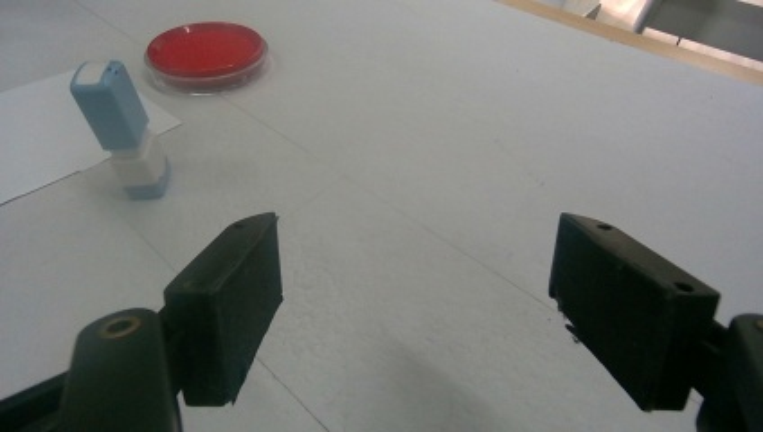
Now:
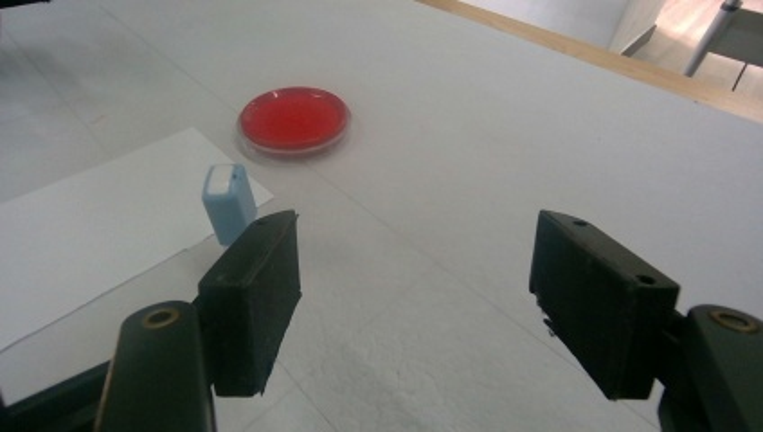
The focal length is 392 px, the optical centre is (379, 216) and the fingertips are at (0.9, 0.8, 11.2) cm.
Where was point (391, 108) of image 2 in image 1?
[312, 44]
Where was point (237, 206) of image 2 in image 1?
[115, 103]
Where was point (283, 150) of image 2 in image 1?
[191, 78]
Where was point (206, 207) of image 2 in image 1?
[78, 104]
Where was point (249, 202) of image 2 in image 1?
[132, 102]
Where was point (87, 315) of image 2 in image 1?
out of view
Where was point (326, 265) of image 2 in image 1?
[230, 180]
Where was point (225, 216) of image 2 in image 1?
[104, 117]
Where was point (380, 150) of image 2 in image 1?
[297, 80]
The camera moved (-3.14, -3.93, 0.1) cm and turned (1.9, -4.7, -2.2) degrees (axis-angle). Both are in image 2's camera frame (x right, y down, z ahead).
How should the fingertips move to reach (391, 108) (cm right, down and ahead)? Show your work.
Match in image 1: (312, 44)
Lens distortion: small
With the camera's turn undone = (312, 44) rotated by (-1.9, 4.7, 2.2) degrees = (352, 59)
Parallax in y = 59 - 108 = -49 px
Pixels from centre = 59 - 216 = -157 px
Depth = (focal length * move down - pixels from centre * move ahead) / parallax = (392 * (-3.93) - (-157) * 0.1) / (-49) = (-1540.56 - (-15.7)) / (-49) = -1524.86 / (-49) = 31.1 cm
Right of the camera = (x - centre x) * depth / focal length = (391 - 379) * 31.1 / 392 = 1.0 cm
Down from the camera = (y - centre y) * depth / focal length = (108 - 216) * 31.1 / 392 = -8.6 cm
From the fingertips = (right, down, depth) - fingertips = (1.0, -8.6, 31.1) - (0.9, 0.8, 11.2) = (0.1, -9.4, 19.9) cm
Would the fingertips close on that exact spot? no
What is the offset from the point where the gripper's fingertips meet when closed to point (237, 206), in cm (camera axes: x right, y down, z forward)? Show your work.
Match in image 1: (115, 103)
Lens distortion: small
With the camera's turn undone = (115, 103) rotated by (-1.9, 4.7, 2.2) degrees = (165, 113)
Parallax in y = 113 - 206 = -93 px
Pixels from centre = 113 - 216 = -103 px
Depth = (focal length * move down - pixels from centre * move ahead) / parallax = (392 * (-3.93) - (-103) * 0.1) / (-93) = (-1540.56 - (-10.3)) / (-93) = -1530.26 / (-93) = 16.5 cm
Right of the camera = (x - centre x) * depth / focal length = (237 - 379) * 16.5 / 392 = -6.0 cm
Down from the camera = (y - centre y) * depth / focal length = (206 - 216) * 16.5 / 392 = -0.4 cm
From the fingertips = (right, down, depth) - fingertips = (-6.0, -0.4, 16.5) - (0.9, 0.8, 11.2) = (-6.9, -1.2, 5.3) cm
Would the fingertips close on that exact spot? no
